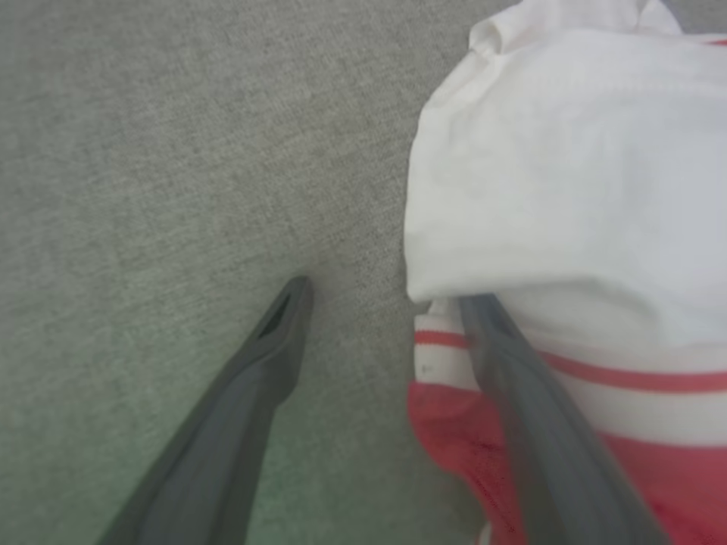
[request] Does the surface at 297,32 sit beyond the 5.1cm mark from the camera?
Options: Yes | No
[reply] Yes
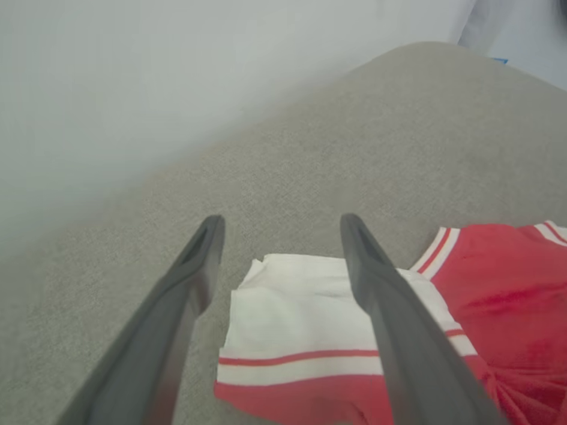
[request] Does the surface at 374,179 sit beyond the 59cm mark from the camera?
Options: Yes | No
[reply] No
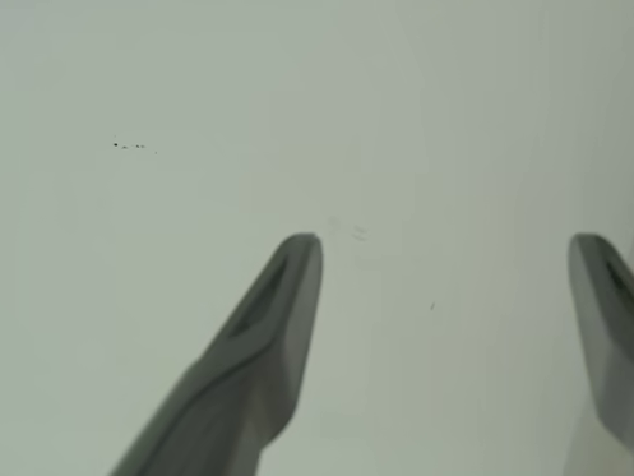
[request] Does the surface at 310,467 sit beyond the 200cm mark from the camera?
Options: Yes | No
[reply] No
